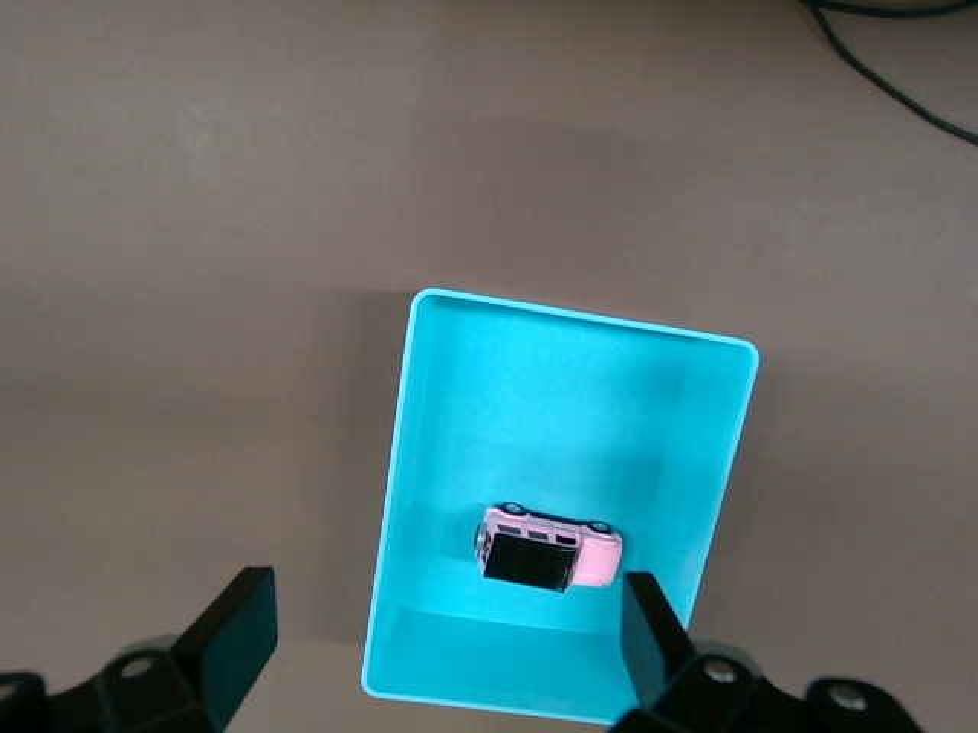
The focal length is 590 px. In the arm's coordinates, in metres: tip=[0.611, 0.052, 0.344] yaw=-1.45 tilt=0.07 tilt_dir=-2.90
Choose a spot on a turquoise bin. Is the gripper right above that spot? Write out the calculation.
Turquoise bin: at (569, 413)
Where the gripper would land: (471, 366)
Offset right in the picture ≈ 0.082 m
Offset up in the picture ≈ -0.042 m
Picture right, in the arm's axes = (cos(yaw), sin(yaw)) = (cos(-1.45), sin(-1.45)) = (0.121, -0.993)
Picture up, in the arm's axes = (-sin(yaw), cos(yaw)) = (0.993, 0.121)
Move = offset right × picture right + offset up × picture up = 0.082 × (0.121, -0.993) + (-0.042) × (0.993, 0.121) = (-0.032, -0.087) m
New position = tip + move = (0.611, 0.052) + (-0.032, -0.087) = (0.579, -0.035) m
Length of the move = √((-0.032)² + (-0.087)²) = 0.093 m
Lined up (within 0.02 m)? 0.093 ≥ 0.02, so no
